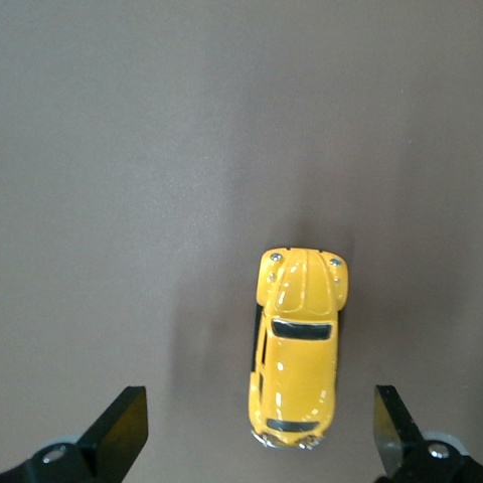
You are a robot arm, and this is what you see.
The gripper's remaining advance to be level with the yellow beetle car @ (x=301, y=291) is 28 millimeters.
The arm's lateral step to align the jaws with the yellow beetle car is 18 millimeters right.
